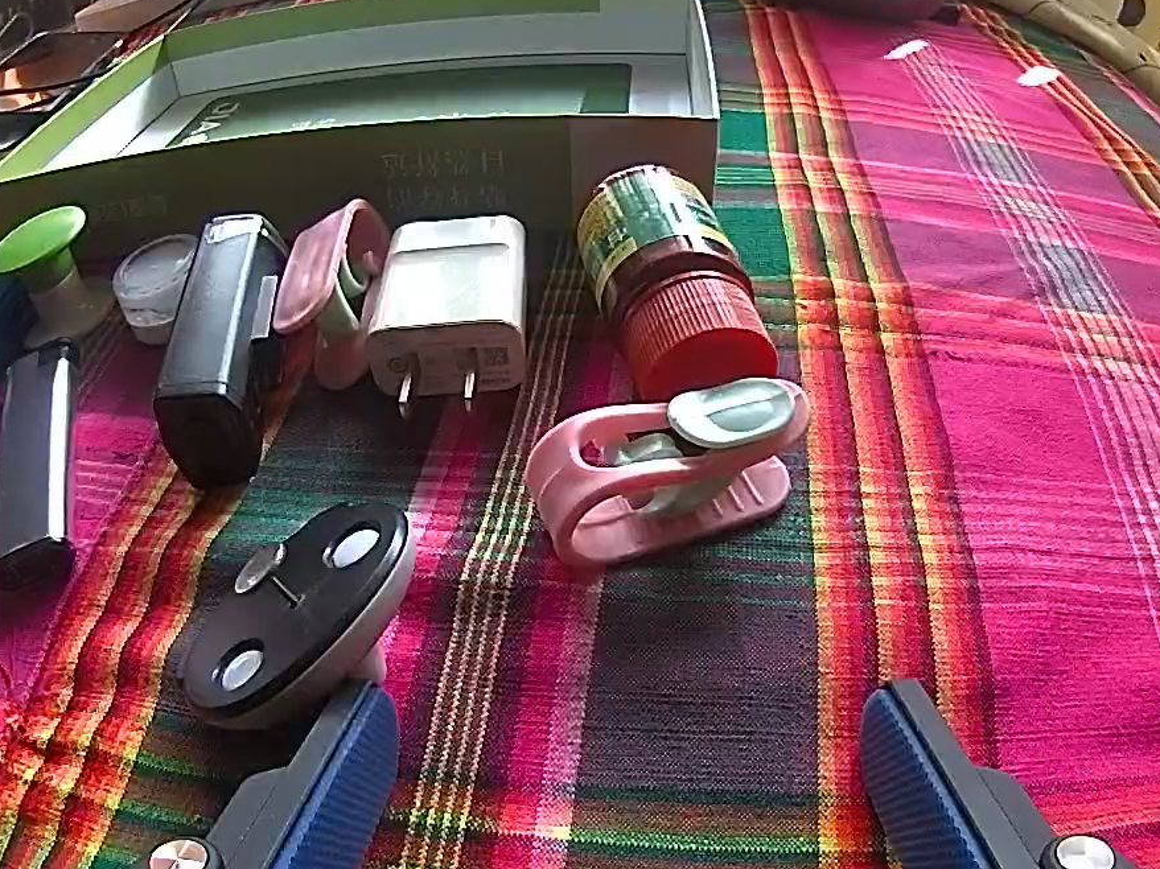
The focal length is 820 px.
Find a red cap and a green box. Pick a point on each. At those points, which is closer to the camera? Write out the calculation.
Red cap: pixel (696, 330), depth ≈ 14.4 cm
Green box: pixel (190, 110), depth ≈ 29.7 cm
Depths: 14.4 < 29.7
Answer: red cap
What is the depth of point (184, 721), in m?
0.12
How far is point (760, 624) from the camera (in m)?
0.13
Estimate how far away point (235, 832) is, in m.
0.08
